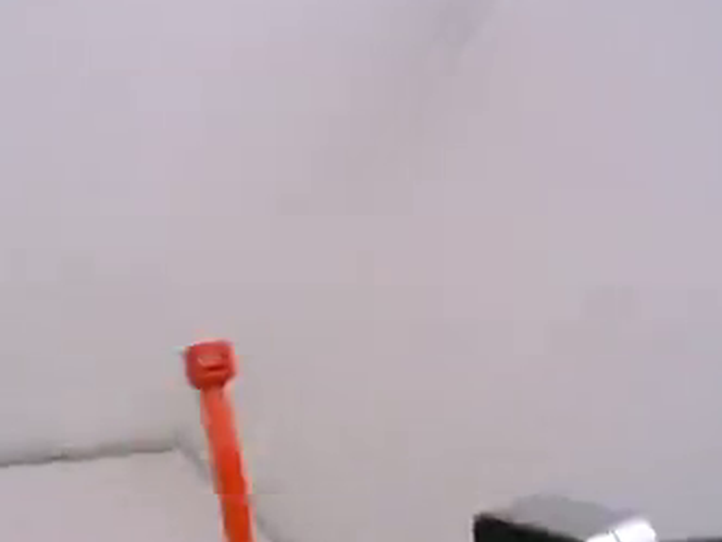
Prompt: What's the z-distance of pixel (144, 170) from the camera? No need to be exact. Reply in plain English.
Response: 717 millimeters or so.

Prompt: Please tell me the depth of pixel (33, 308) as seen from the camera. No need to be exact. Reply in plain English.
Response: Approximately 703 millimeters.

Prompt: If I'm looking through this camera, how far away is pixel (592, 131)? No need to be exact. Reply in plain English.
Response: About 989 millimeters.

